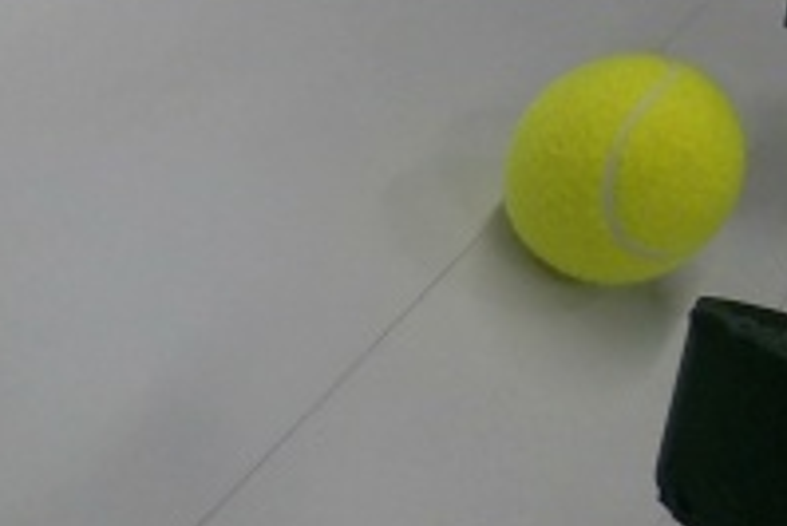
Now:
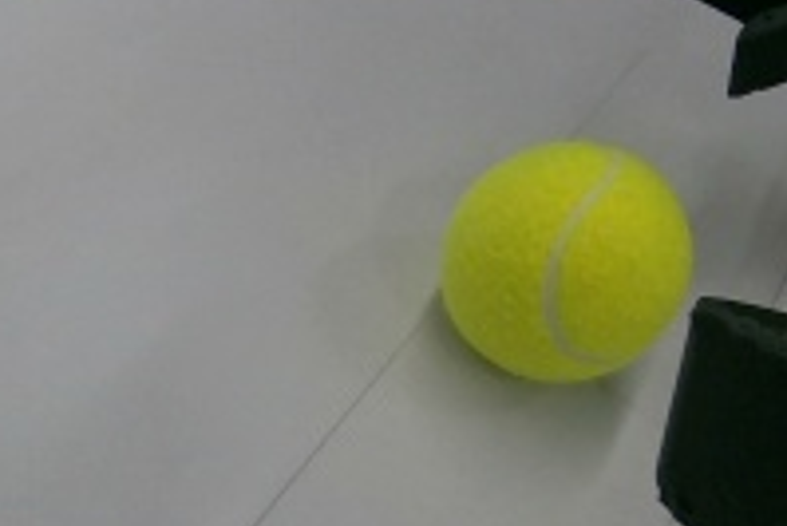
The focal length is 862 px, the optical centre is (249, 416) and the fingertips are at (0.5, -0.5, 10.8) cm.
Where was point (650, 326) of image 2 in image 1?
[704, 221]
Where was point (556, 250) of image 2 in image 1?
[615, 144]
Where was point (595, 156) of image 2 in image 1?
[654, 61]
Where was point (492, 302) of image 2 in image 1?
[552, 197]
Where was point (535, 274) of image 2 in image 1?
[595, 168]
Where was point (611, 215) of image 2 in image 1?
[668, 111]
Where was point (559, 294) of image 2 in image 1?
[618, 186]
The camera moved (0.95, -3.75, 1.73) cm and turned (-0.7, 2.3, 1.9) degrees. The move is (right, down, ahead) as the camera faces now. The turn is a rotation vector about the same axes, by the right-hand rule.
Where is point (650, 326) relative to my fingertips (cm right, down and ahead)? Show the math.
Same point in image 1: (704, 221)
Lens distortion: small
Corrected for the turn = (704, 221) rotated by (0.7, -2.3, -1.9) degrees = (655, 200)
Shift in y = 200 - 326 = -126 px
Pixels from centre = 200 - 416 = -216 px
Depth = (focal length * move down - pixels from centre * move ahead) / shift = (862 * (-3.75) - (-216) * 1.73) / (-126) = (-3232.5 - (-373.68)) / (-126) = -2858.82 / (-126) = 22.7 cm
Right of the camera = (x - centre x) * depth / focal length = (650 - 249) * 22.7 / 862 = 10.6 cm
Down from the camera = (y - centre y) * depth / focal length = (326 - 416) * 22.7 / 862 = -2.4 cm
Offset = (right, down, depth) - fingertips = (10.6, -2.4, 22.7) - (0.5, -0.5, 10.8) = (10.1, -1.9, 11.9) cm
Is that point where the fingertips would close? no
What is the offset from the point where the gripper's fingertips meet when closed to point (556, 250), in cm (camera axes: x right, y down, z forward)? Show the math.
Same point in image 1: (615, 144)
Lens distortion: small
Corrected for the turn = (615, 144) rotated by (0.7, -2.3, -1.9) degrees = (567, 125)
Shift in y = 125 - 250 = -125 px
Pixels from centre = 125 - 416 = -291 px
Depth = (focal length * move down - pixels from centre * move ahead) / shift = (862 * (-3.75) - (-291) * 1.73) / (-125) = (-3232.5 - (-503.43)) / (-125) = -2729.07 / (-125) = 21.8 cm
Right of the camera = (x - centre x) * depth / focal length = (556 - 249) * 21.8 / 862 = 7.8 cm
Down from the camera = (y - centre y) * depth / focal length = (250 - 416) * 21.8 / 862 = -4.2 cm
Offset = (right, down, depth) - fingertips = (7.8, -4.2, 21.8) - (0.5, -0.5, 10.8) = (7.3, -3.7, 11.0) cm
Is that point where the fingertips would close? no
